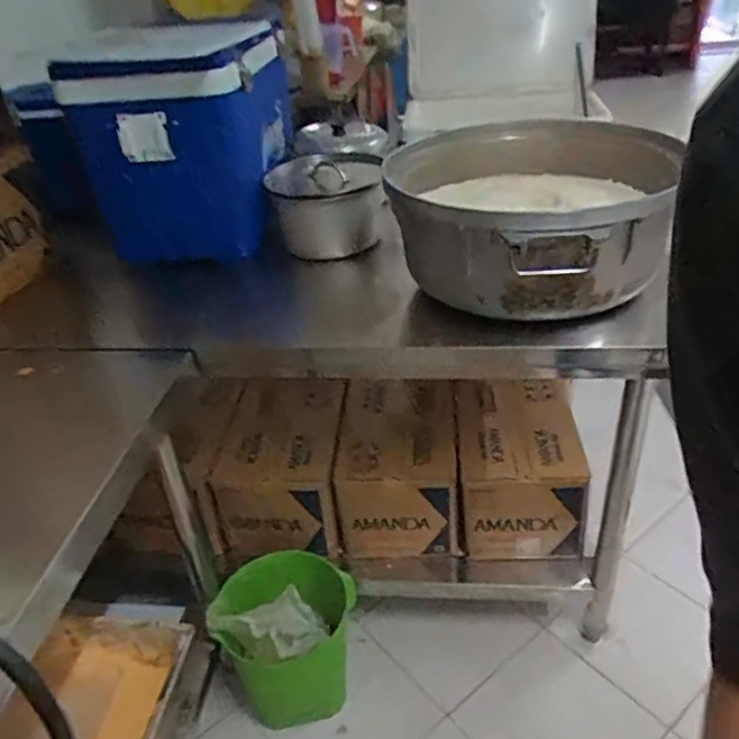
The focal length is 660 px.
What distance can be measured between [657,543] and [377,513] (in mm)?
699

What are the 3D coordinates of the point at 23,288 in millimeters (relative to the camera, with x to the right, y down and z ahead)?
(-679, -160, 1289)

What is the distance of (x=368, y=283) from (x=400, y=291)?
0.073 meters

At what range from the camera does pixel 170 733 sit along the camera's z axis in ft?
3.899

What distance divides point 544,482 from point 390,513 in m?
0.325

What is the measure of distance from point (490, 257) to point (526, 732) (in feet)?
3.176

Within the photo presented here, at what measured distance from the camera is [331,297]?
1333mm

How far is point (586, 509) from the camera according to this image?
1325mm

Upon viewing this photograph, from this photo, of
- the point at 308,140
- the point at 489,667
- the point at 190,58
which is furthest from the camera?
the point at 308,140

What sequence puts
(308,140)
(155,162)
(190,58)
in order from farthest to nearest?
1. (308,140)
2. (155,162)
3. (190,58)

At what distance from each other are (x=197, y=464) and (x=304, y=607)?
0.381 metres

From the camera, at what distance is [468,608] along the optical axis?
5.060 ft

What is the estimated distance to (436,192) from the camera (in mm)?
1147

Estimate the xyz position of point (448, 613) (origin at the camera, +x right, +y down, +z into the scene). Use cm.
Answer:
(18.4, 56.8, 152.9)

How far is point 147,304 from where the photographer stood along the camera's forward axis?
151.3 centimetres

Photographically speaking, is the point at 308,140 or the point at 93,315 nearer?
the point at 93,315

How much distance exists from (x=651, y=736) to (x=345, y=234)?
1.132m

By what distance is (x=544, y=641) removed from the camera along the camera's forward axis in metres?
1.449

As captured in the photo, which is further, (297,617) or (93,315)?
(93,315)

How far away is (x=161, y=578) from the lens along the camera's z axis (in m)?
1.594

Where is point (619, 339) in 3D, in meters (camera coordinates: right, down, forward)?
(0.389, -0.046, 1.024)

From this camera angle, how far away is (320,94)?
2646mm

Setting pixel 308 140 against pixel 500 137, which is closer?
pixel 500 137
